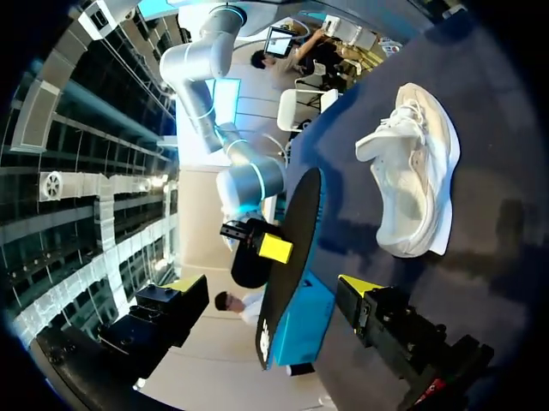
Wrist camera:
[request] Looking at this photo, what's the depth of the shoe at <413, 167>? In centimetres, please. Number only.
[reply] 15.7
[request] Looking at this photo, what's the depth of the insole at <290, 265>? In centimetres, please. Number only.
[reply] 16.8
[request] Looking at this photo, what's the depth of the surface at <212, 65>? In centimetres, please. Number only.
[reply] 31.4
[request] Looking at this photo, what's the depth of the surface at <379, 191>? In centimetres, please. Number only.
[reply] 34.8
[request] Looking at this photo, what's the depth of the surface at <143, 311>? In centimetres, please. Number only.
[reply] 5.2
[request] Looking at this photo, what's the depth of the surface at <333, 241>? In centimetres, please. Number only.
[reply] 53.0
[request] Check whether the surface at <159, 158> lies at a greater depth than the surface at <311, 64>. Write 1 for yes and 0 for no.
[reply] 1
